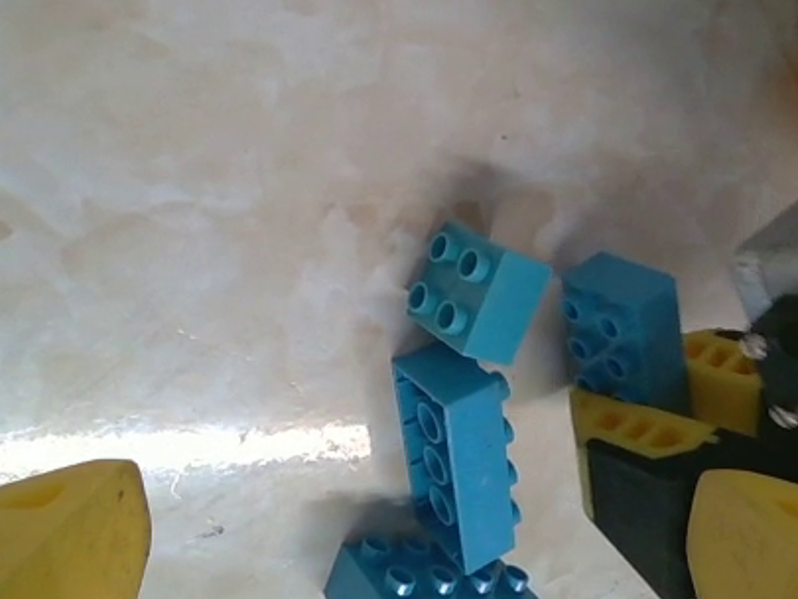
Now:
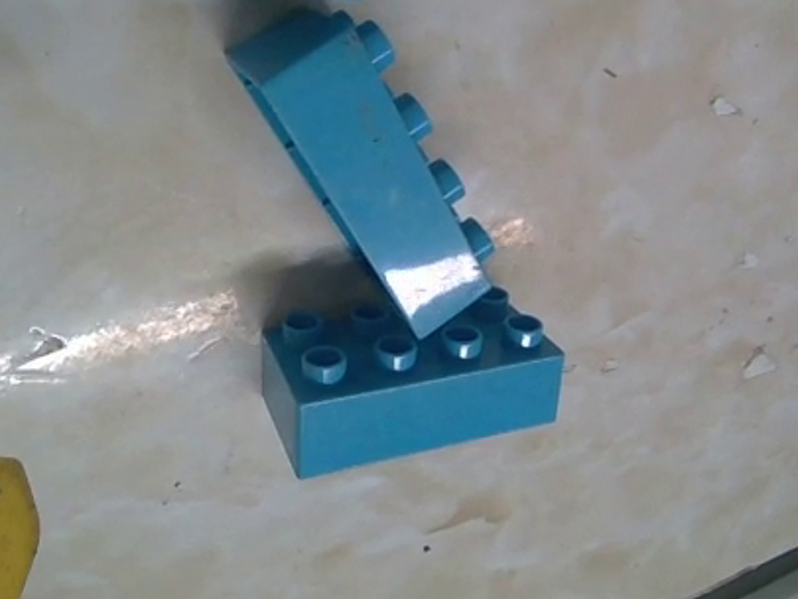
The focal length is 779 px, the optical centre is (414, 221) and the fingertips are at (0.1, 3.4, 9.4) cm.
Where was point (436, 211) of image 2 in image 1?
[502, 493]
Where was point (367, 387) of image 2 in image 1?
out of view
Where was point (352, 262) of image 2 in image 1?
[410, 506]
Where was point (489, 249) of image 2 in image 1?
[518, 521]
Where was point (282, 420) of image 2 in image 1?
out of view
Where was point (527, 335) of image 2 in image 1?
[519, 583]
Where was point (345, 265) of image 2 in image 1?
[404, 507]
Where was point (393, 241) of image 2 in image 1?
[474, 506]
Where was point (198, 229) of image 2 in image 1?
[332, 466]
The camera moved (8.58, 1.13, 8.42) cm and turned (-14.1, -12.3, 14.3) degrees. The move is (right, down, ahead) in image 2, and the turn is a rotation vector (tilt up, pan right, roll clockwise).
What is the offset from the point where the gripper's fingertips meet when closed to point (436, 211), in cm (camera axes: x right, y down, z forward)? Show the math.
Same point in image 1: (502, 493)
Lens distortion: small
Without the rotation = (502, 493) rotated by (14.1, 12.3, -14.3) degrees = (711, 251)
Shift in x = 711 - 436 = 275 px
Pixels from centre = 711 - 414 = 297 px
Depth = (focal length · move right - pixels from centre · move ahead) / shift = (779 · 8.58 - 297 · 8.42) / 275 = (6683.82 - 2500.74) / 275 = 4183.08 / 275 = 15.2 cm
Right of the camera = (x - centre x) · depth / focal length = (436 - 414) · 15.2 / 779 = 0.4 cm
Down from the camera = (y - centre y) · depth / focal length = (211 - 221) · 15.2 / 779 = -0.2 cm
From the fingertips = (right, down, depth) - fingertips = (0.4, -0.2, 15.2) - (0.1, 3.4, 9.4) = (0.3, -3.6, 5.8) cm
Between the fingers? no
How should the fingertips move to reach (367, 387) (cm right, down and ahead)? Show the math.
Same point in image 1: out of view, so can't triangulate
Depth ≈ 16.1 cm
Right of the camera = (x - centre x) · depth / focal length = (367 - 414) · 16.1 / 779 = -1.0 cm
Down from the camera = (y - centre y) · depth / focal length = (387 - 221) · 16.1 / 779 = 3.4 cm
From the fingertips = (right, down, depth) - fingertips = (-1.0, 3.4, 16.1) - (0.1, 3.4, 9.4) = (-1.1, 0.0, 6.7) cm
Between the fingers? no
